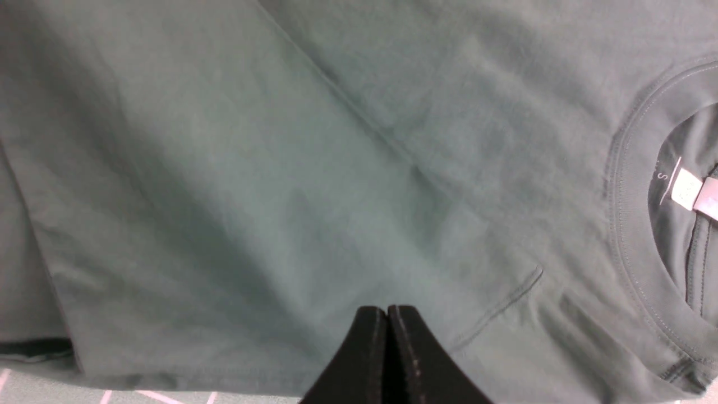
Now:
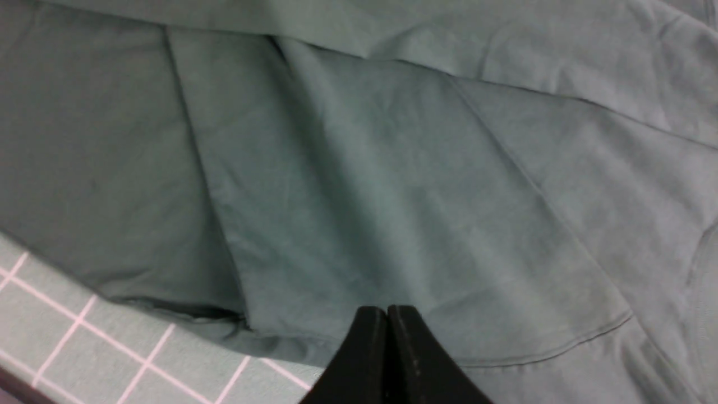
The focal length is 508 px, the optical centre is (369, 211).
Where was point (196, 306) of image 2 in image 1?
[29, 342]
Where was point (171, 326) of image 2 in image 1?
[6, 372]
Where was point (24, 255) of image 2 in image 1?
out of view
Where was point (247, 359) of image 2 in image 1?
[108, 393]
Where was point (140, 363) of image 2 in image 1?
out of view
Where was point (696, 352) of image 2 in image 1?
[627, 270]
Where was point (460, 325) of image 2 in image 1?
hidden
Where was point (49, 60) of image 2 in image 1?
out of view
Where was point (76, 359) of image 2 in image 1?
out of view
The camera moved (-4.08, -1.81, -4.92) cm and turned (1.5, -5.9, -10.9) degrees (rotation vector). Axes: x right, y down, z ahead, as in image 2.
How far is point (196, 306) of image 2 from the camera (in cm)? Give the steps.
Same point in image 1: (29, 342)
Lens distortion: small
Corrected for the turn = (29, 342) rotated by (-1.5, 5.9, 10.9) degrees = (80, 289)
Parallax in x = 80 − 196 = -116 px
Pixels from centre = 80 − 369 = -289 px
Depth = (focal length × move right − pixels from centre × move ahead) ÷ parallax = (508 × (-4.08) − (-289) × (-4.92)) ÷ (-116) = (-2072.64 − 1421.88) ÷ (-116) = -3494.52 ÷ (-116) = 30.1 cm
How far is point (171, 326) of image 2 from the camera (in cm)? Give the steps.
Same point in image 1: (6, 372)
Lens distortion: small
Corrected for the turn = (6, 372) rotated by (-1.5, 5.9, 10.9) degrees = (55, 313)
Parallax in x = 55 − 171 = -116 px
Pixels from centre = 55 − 369 = -314 px
Depth = (focal length × move right − pixels from centre × move ahead) ÷ parallax = (508 × (-4.08) − (-314) × (-4.92)) ÷ (-116) = (-2072.64 − 1544.88) ÷ (-116) = -3617.52 ÷ (-116) = 31.2 cm
